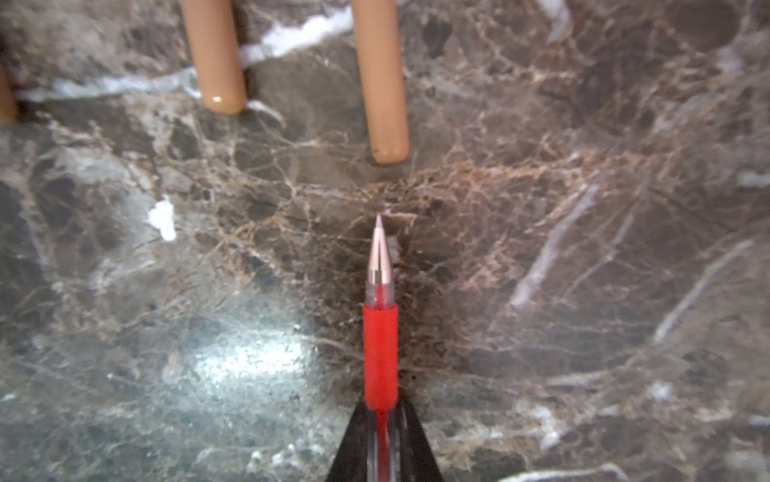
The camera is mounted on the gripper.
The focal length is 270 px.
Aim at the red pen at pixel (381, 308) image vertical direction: up
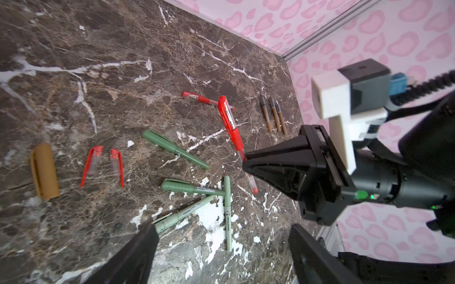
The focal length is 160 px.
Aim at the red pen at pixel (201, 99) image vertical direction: up
